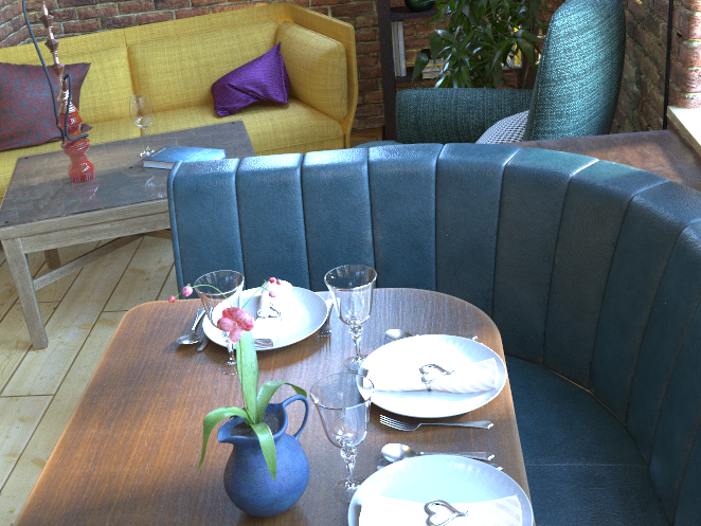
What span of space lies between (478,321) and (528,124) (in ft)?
2.72

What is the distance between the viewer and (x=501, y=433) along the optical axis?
62.9 inches

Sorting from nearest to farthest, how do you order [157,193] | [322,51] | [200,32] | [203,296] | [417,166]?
[203,296] < [417,166] < [157,193] < [322,51] < [200,32]

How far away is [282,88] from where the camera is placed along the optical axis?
4.33m

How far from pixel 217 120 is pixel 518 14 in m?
1.40

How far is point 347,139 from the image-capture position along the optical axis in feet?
13.9

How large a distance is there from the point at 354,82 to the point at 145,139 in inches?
38.9

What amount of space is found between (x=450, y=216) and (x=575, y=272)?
34 cm

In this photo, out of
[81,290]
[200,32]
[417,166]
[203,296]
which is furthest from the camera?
[200,32]

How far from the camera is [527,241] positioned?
7.37 ft

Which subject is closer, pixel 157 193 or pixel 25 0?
pixel 25 0

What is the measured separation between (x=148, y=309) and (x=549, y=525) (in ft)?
3.16

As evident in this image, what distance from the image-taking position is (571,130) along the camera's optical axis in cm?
253

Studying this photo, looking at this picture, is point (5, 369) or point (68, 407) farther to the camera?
point (5, 369)

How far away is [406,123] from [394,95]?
119 cm

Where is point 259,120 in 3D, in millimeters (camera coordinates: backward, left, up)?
(-4200, 412, 648)

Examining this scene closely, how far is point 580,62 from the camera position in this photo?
97.6 inches

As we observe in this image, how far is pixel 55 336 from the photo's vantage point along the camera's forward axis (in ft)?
11.1

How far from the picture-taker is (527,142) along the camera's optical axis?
246 centimetres

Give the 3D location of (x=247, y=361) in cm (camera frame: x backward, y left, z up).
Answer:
(-142, 16, -15)

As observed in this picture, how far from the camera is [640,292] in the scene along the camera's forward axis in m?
1.99

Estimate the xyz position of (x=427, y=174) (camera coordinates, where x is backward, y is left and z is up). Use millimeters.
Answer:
(-2337, -188, 221)
